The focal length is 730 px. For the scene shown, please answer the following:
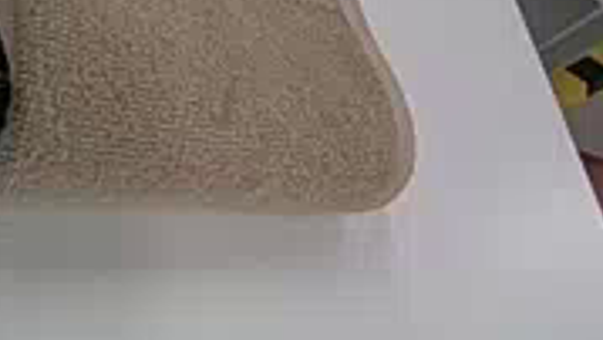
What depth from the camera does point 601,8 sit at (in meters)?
2.144

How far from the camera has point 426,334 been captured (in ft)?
1.073

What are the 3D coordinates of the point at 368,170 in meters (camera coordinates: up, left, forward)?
(0.001, -0.026, 0.292)

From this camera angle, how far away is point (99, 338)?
0.718 ft

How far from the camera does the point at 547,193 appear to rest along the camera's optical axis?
467mm

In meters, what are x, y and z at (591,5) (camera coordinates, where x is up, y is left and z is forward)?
(0.492, -0.854, 2.176)

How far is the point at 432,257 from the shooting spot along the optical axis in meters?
0.353

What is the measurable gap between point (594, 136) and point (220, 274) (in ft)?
8.469

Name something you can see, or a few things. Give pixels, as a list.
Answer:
- towel (203,48)

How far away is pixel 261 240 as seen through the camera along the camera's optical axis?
0.919ft

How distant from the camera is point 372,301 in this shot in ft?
1.020

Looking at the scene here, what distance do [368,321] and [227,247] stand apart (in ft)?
0.239

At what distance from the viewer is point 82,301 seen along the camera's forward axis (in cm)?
22.0

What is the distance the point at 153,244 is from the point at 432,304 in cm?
14.7
